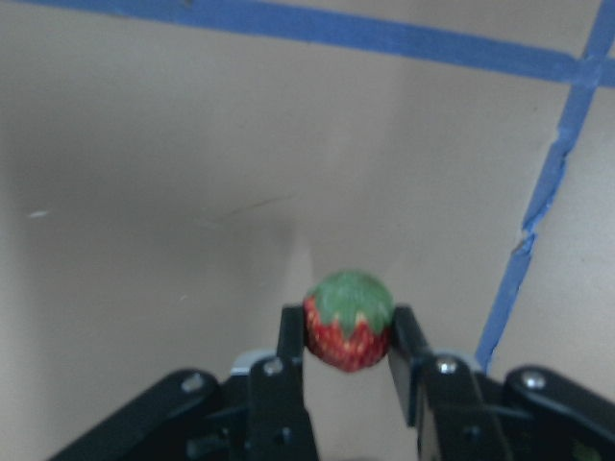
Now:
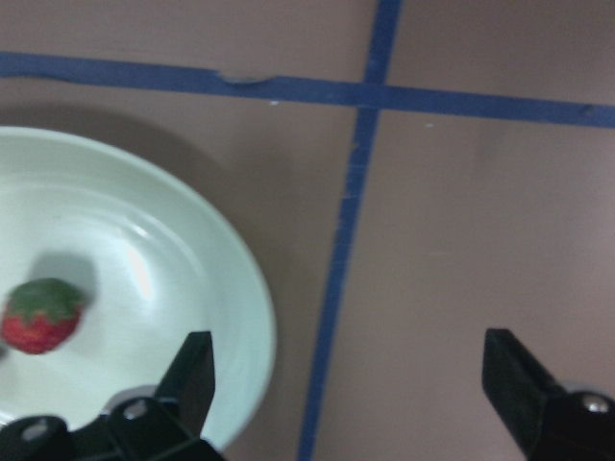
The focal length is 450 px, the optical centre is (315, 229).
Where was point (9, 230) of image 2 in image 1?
out of view
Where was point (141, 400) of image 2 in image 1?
on the gripper
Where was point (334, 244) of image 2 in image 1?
out of view
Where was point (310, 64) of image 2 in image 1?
out of view
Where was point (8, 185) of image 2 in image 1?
out of view
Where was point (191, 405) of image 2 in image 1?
on the gripper
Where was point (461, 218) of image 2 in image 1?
[30, 162]
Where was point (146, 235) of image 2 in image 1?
out of view
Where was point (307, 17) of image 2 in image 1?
out of view
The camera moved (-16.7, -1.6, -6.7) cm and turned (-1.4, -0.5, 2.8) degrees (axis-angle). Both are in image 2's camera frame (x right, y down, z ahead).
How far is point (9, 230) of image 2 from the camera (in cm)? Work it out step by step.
Same point in image 1: out of view, so can't triangulate
Depth by eye: about 18.7 cm
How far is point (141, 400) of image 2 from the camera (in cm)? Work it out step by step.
Same point in image 1: it moves with the camera, so can't triangulate
Depth by eye: about 10.1 cm
